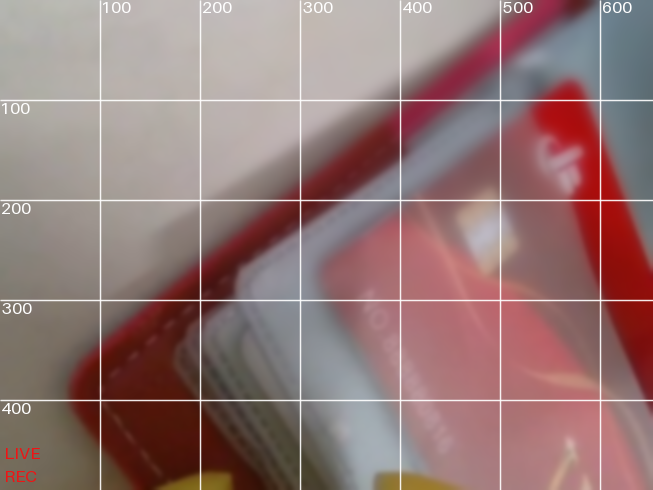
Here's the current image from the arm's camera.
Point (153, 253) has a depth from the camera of 93 millimetres.
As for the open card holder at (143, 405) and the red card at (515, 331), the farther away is the red card.
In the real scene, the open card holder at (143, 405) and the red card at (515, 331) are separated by 55 millimetres, point to point.
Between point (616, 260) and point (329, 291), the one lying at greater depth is point (616, 260).
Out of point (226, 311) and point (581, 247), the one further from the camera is point (581, 247).
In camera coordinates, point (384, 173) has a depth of 101 millimetres.
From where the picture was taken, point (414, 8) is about 112 millimetres away.
